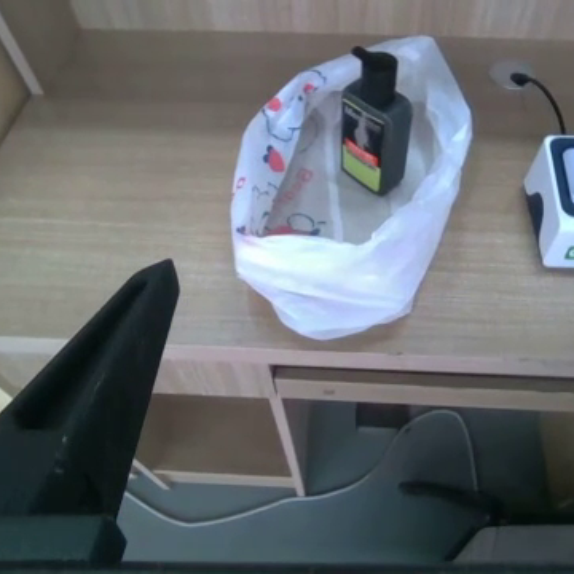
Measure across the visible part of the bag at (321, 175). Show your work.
True size ~ 19.2 cm
Edges: (240, 155), (450, 207)
Size in pixels = sqrt((450 - 240)**2 + (207 - 155)**2) = 216 px
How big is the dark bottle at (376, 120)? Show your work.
True size ~ 13.2 cm
Edges: (373, 191), (380, 53)
Size in pixels = sqrt((380 - 373)**2 + (191 - 53)**2) = 138 px
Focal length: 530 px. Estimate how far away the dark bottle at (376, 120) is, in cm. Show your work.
Distance from the camera = focal length * true size / size in pixels = 530 * 13.2 / 138 = 50.7 cm
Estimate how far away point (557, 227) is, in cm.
46.1
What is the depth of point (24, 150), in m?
0.580
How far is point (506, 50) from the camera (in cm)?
68.9
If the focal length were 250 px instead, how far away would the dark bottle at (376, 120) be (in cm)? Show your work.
Distance from the camera = focal length * true size / size in pixels = 250 * 13.2 / 138 = 23.9 cm
